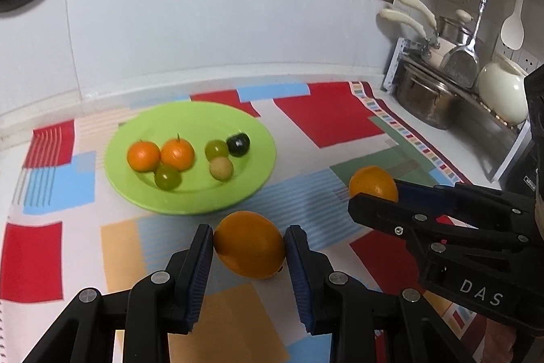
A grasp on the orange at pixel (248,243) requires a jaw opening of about 3.7 cm.
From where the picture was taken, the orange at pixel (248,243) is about 11.1 cm away.
